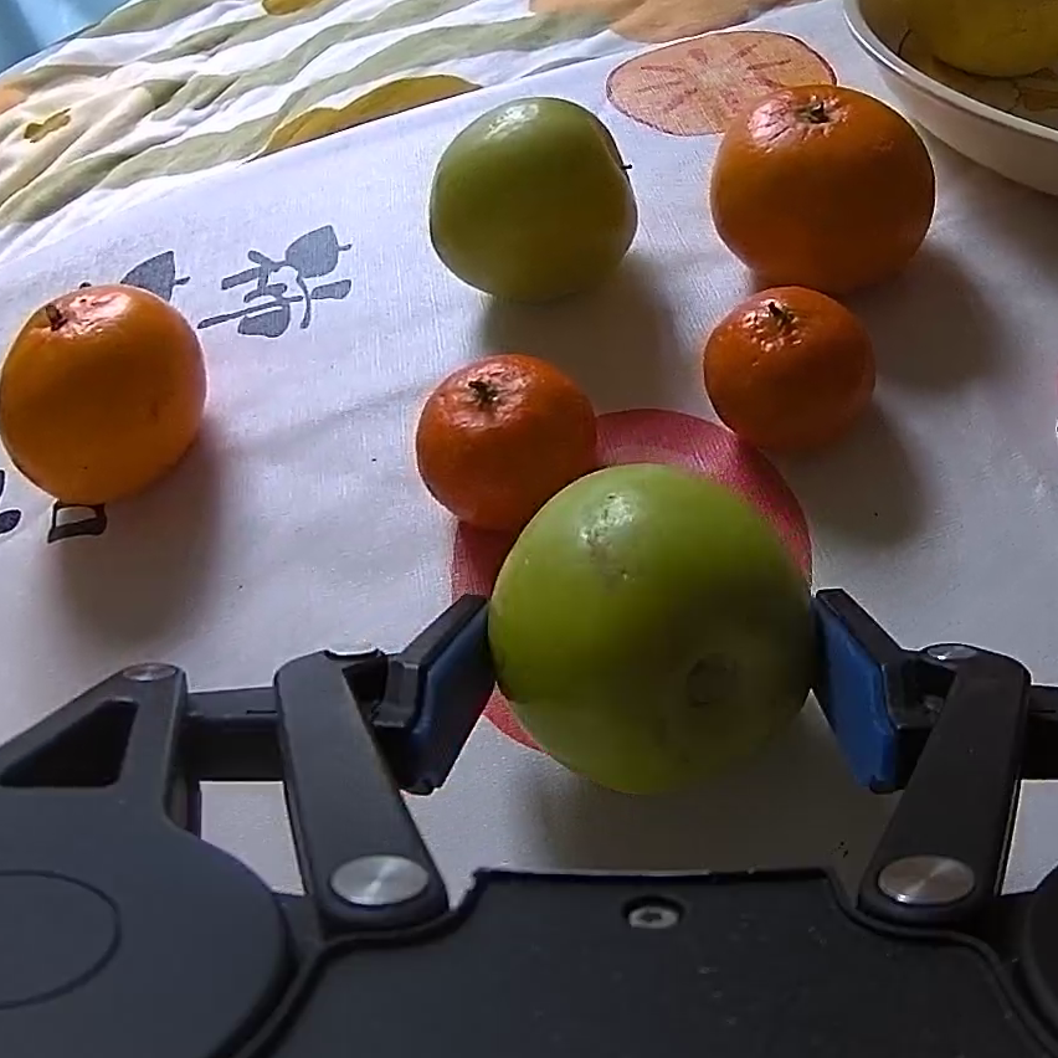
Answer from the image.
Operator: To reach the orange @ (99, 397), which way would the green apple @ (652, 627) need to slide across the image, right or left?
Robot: left
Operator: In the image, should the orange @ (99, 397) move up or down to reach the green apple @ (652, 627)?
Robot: down
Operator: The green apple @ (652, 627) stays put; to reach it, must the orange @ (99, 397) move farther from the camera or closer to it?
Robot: closer
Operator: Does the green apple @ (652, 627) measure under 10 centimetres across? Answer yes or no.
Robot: yes
